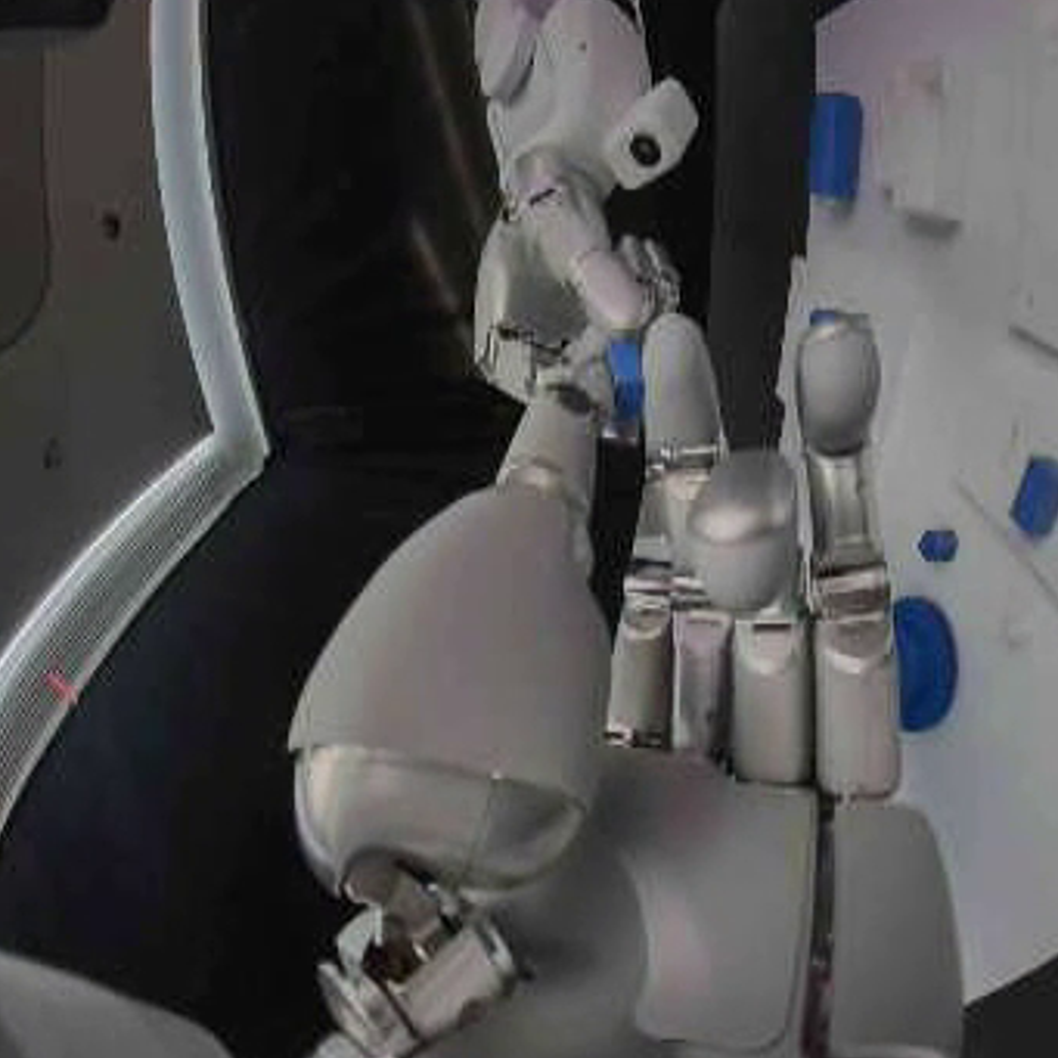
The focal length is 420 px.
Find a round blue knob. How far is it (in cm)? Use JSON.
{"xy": [923, 662], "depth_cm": 17.0}
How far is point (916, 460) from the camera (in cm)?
19.4
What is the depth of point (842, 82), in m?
0.210
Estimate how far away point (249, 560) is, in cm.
108.6
